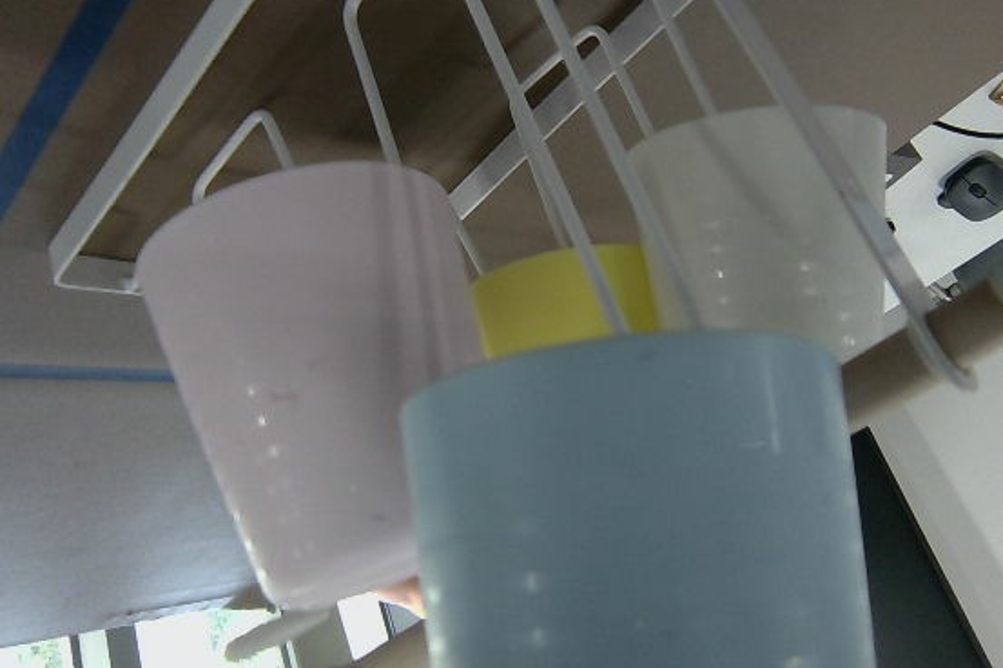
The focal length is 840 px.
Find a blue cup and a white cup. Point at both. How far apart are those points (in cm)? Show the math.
Blue cup: pixel (639, 532), depth ≈ 9.8 cm
White cup: pixel (309, 300), depth ≈ 17.0 cm
Difference across the image ≈ 6.7 cm
Depth difference = 17.0 − 9.8 = 7.2 cm
Straight-line distance = √(difference across the image² + depth difference²) = √(6.7² + 7.2²) = 9.8 cm
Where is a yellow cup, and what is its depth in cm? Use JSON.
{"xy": [537, 302], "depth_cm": 25.4}
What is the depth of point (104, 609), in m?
0.635
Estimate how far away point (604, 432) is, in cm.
10.1
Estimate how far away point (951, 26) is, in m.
0.397
